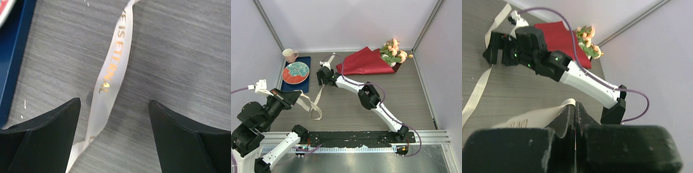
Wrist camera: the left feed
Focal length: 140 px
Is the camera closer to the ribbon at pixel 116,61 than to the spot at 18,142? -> No
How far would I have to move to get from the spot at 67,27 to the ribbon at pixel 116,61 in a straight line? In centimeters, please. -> The distance is about 7.5 centimeters.
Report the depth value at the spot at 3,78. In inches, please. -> Maybe 6.9 inches.
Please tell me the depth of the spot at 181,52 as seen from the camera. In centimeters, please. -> Estimated at 14.4 centimeters.
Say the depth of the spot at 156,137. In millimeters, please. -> It's 122 millimeters away.
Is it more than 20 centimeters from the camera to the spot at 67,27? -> No
